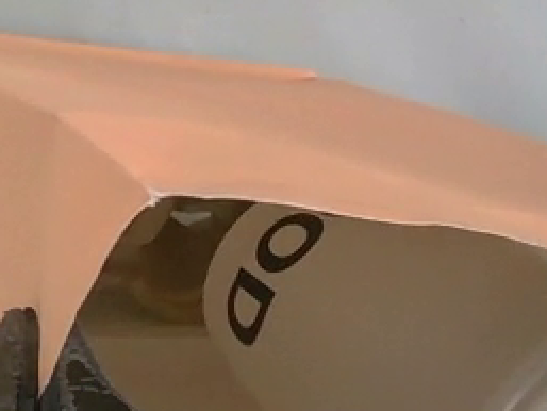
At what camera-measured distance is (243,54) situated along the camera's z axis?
526 millimetres

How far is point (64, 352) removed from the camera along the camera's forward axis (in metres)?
0.119

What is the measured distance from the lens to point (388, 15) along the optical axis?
613mm

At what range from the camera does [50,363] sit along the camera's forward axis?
0.115 m

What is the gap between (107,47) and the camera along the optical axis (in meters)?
0.452

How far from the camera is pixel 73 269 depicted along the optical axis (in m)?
0.131
